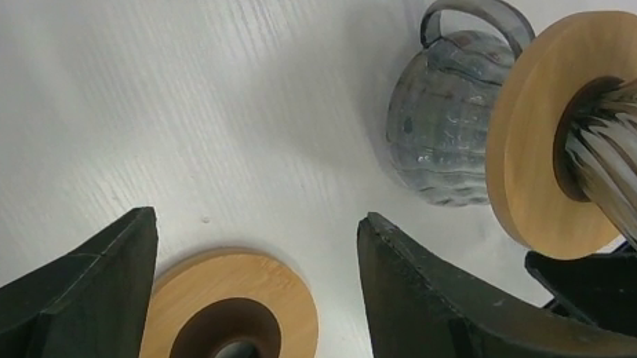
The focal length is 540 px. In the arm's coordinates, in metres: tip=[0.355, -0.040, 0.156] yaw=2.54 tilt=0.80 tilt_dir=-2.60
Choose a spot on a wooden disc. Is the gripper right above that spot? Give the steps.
Wooden disc: pixel (224, 350)
Going straight down, the gripper lands at: (150, 157)
Offset right in the image ≈ 0.036 m
Offset up in the image ≈ -0.113 m
Image right, in the arm's axes = (cos(yaw), sin(yaw)) = (cos(2.54), sin(2.54)) = (-0.824, 0.566)
Image up, in the arm's axes = (-sin(yaw), cos(yaw)) = (-0.566, -0.824)
Move = offset right × image right + offset up × image up = 0.036 × (-0.824, 0.566) + (-0.113) × (-0.566, -0.824) = (0.034, 0.113) m
Target = tip + move = (0.355, -0.040) + (0.034, 0.113) = (0.389, 0.073) m
Length of the move = √(0.034² + 0.113²) = 0.118 m
Lined up (within 0.02 m)? 0.118 ≥ 0.02, so no
